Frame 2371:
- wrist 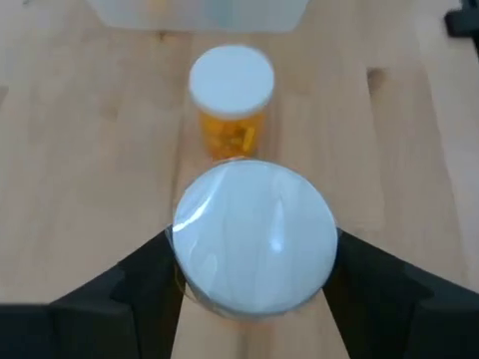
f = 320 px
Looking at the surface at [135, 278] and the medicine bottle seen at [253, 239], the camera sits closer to the surface at [135, 278].
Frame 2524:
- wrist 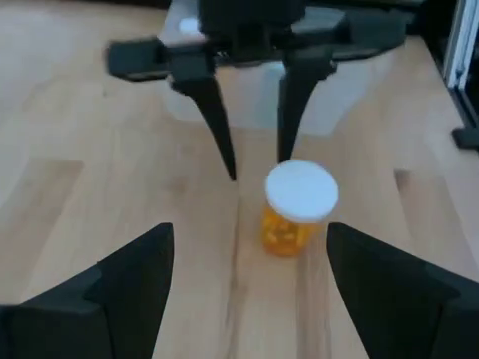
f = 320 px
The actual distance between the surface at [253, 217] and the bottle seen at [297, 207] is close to 0.073 meters.
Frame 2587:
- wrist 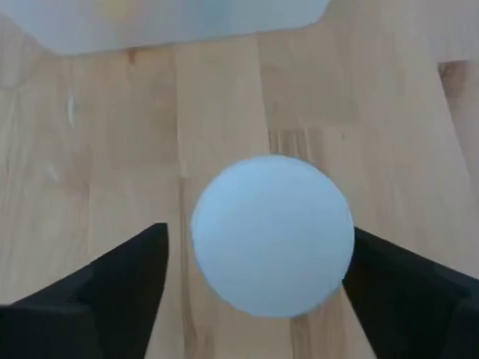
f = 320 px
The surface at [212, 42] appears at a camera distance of 0.184 meters.
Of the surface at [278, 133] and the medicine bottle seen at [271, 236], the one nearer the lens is the medicine bottle seen at [271, 236].
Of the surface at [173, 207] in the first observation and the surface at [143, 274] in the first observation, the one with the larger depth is the surface at [173, 207] in the first observation.
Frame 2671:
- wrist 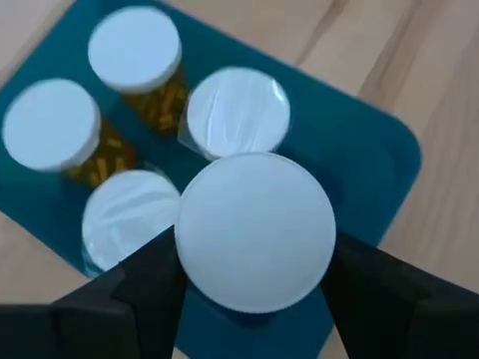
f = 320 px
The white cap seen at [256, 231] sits 0.083 meters from the camera.
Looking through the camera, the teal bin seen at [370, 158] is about 0.212 meters away.
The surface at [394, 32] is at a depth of 0.233 meters.
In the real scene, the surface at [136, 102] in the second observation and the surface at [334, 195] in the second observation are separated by 0.231 meters, point to point.
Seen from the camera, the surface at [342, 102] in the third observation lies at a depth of 0.171 meters.
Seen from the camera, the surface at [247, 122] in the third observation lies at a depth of 0.169 meters.
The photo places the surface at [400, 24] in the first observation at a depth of 0.281 meters.
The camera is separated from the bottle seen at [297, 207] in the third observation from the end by 0.195 meters.
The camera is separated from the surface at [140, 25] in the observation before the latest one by 0.182 meters.
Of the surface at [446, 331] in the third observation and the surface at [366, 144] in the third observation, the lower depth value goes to the surface at [446, 331] in the third observation.
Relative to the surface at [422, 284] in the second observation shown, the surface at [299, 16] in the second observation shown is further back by 0.124 meters.
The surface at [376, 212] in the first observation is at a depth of 0.214 meters.
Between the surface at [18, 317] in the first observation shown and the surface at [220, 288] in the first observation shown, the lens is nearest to the surface at [18, 317] in the first observation shown.
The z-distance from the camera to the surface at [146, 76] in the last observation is 0.152 meters.
